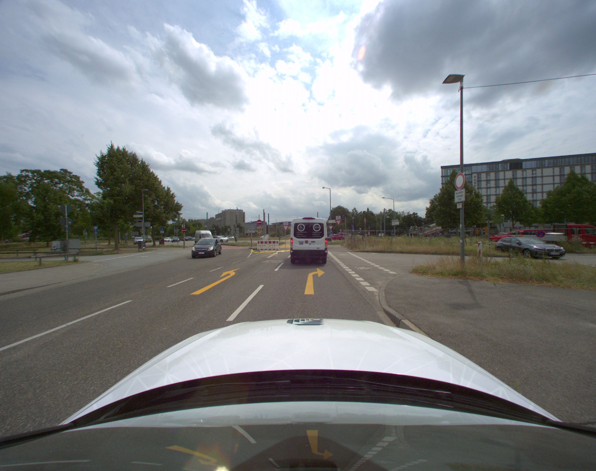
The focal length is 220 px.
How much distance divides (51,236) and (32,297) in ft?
128

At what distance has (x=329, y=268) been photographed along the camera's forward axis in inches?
420

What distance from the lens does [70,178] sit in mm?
39749

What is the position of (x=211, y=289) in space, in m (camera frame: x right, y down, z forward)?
(-2.68, 1.60, 6.59)

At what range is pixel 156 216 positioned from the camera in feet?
112

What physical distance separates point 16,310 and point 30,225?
132ft

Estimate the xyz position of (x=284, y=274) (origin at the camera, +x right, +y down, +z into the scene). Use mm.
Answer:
(-719, 1612, 8968)

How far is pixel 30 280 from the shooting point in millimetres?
8923

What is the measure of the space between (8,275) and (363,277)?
15.5 m

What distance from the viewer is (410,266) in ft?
37.0

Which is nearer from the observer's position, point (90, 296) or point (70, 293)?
point (90, 296)

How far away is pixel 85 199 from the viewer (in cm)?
4475

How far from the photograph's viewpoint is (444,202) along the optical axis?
4602 centimetres

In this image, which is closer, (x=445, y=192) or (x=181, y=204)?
(x=181, y=204)

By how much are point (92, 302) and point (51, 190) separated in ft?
144

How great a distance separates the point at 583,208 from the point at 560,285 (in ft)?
180

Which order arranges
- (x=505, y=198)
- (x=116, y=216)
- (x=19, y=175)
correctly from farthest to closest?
1. (x=505, y=198)
2. (x=19, y=175)
3. (x=116, y=216)

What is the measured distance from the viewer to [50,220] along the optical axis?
3203cm

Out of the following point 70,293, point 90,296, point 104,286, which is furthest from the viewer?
point 104,286

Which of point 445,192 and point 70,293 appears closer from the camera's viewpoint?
point 70,293

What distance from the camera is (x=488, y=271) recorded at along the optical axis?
727 cm

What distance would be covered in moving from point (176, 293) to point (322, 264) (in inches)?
295

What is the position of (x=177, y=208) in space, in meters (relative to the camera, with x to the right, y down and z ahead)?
(-21.44, -4.39, 38.29)
